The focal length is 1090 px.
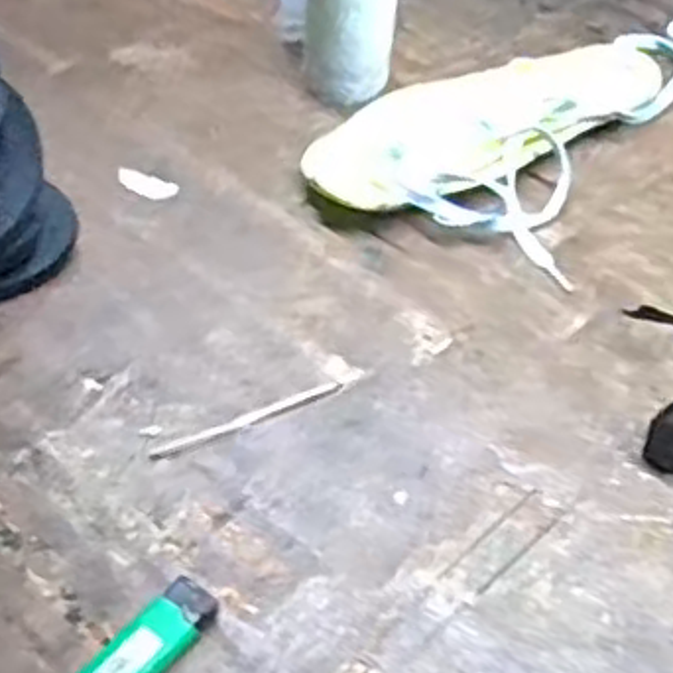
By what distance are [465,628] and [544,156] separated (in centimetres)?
30.0

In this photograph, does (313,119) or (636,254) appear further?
(313,119)

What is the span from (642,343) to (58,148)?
35.1 cm

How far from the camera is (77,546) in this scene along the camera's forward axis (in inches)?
18.26

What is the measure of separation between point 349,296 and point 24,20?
336mm

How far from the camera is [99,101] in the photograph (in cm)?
69.0

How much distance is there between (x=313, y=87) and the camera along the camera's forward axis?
2.262 ft

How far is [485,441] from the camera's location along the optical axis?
0.511m

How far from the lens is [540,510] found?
485 millimetres

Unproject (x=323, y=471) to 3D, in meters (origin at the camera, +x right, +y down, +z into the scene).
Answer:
(-0.006, 0.061, 0.496)

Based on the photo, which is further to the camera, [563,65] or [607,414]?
[563,65]

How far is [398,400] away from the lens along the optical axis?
0.526m

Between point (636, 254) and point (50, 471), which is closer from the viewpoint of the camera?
point (50, 471)

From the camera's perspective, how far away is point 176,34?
2.454 feet

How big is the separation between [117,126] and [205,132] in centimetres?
5.5

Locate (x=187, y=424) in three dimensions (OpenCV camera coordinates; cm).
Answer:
(-7.0, 4.1, 51.3)

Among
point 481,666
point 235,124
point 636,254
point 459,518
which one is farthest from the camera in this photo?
point 235,124

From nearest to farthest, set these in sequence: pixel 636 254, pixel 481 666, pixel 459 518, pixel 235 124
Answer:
pixel 481 666
pixel 459 518
pixel 636 254
pixel 235 124

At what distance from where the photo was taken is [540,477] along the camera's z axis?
1.635ft

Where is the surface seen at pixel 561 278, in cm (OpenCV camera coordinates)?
(12.0, -3.1, 58.7)

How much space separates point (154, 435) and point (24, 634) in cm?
11.2

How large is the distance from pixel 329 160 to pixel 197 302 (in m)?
0.122

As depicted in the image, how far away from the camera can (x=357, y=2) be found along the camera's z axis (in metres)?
0.647
